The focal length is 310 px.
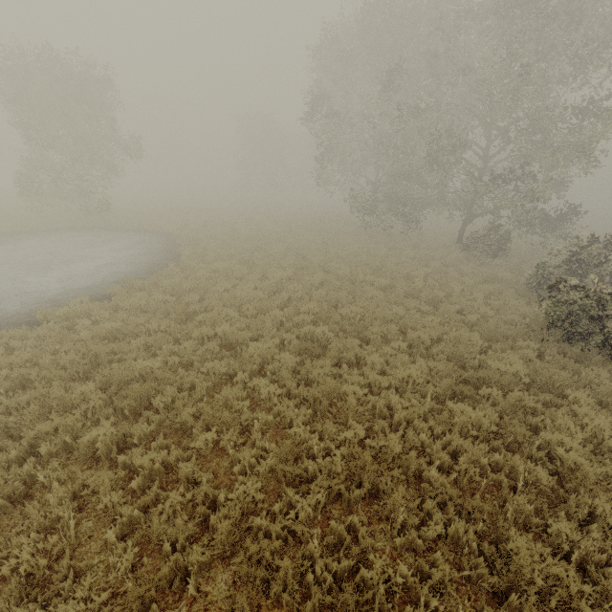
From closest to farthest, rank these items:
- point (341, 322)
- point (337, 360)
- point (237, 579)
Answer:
point (237, 579) → point (337, 360) → point (341, 322)

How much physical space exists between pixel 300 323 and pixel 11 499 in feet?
23.3

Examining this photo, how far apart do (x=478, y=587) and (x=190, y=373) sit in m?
6.39

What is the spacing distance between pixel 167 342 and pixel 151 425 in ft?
10.2

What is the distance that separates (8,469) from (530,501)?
8.50 meters

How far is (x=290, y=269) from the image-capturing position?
15273 mm

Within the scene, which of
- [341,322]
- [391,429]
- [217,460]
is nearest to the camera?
[217,460]

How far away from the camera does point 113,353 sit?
820cm

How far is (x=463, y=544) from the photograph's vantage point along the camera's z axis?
4.33 m

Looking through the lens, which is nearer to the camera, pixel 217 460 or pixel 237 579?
pixel 237 579

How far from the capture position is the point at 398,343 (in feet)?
28.8

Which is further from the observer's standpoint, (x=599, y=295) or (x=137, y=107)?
(x=137, y=107)

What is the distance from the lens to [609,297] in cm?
875

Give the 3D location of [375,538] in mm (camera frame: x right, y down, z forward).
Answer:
(1014, 3406, 4477)

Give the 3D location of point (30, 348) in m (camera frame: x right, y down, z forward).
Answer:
(-7.31, 1.13, 8.11)

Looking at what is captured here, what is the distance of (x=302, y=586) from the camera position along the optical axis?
3842mm

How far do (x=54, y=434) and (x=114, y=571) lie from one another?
9.96ft

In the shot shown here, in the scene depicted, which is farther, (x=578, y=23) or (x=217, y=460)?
(x=578, y=23)

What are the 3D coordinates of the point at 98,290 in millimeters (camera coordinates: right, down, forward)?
(-8512, -646, 12523)

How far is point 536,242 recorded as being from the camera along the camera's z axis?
960 inches

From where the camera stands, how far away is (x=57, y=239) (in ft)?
65.3
